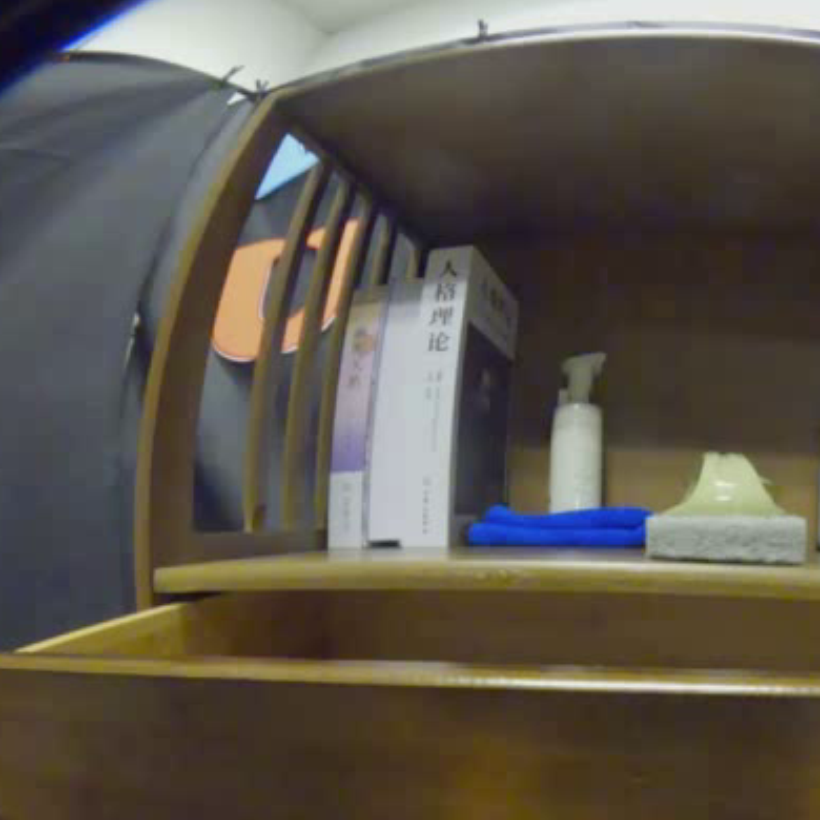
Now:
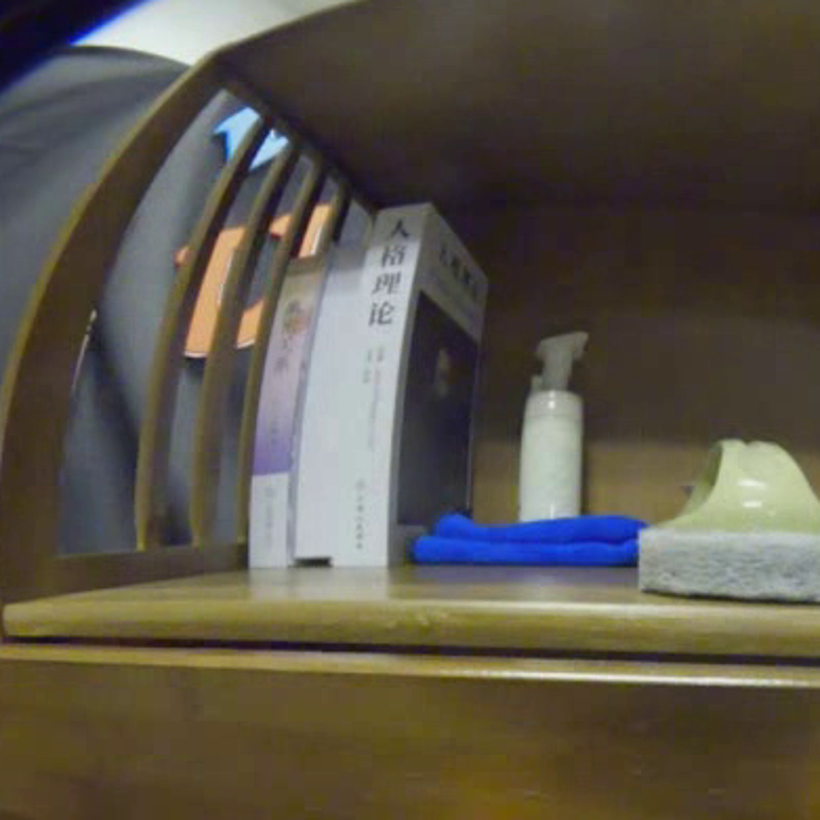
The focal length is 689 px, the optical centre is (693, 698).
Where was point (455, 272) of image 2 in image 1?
[493, 302]
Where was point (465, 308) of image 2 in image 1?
[502, 332]
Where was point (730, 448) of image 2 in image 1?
[709, 458]
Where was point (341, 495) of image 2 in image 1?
[409, 489]
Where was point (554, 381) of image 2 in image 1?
[577, 394]
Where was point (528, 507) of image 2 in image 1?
[558, 500]
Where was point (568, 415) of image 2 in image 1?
[590, 423]
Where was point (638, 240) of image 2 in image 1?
[647, 269]
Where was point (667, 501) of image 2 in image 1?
[671, 494]
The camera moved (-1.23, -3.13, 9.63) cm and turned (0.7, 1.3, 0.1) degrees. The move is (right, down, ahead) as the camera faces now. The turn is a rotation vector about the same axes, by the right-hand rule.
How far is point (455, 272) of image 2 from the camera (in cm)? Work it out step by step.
Same point in image 1: (493, 302)
Lens distortion: too large to triangulate
Depth by eye ≈ 36.5 cm
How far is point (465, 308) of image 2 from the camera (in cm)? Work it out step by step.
Same point in image 1: (502, 332)
Lens distortion: too large to triangulate
Depth by eye ≈ 40.3 cm
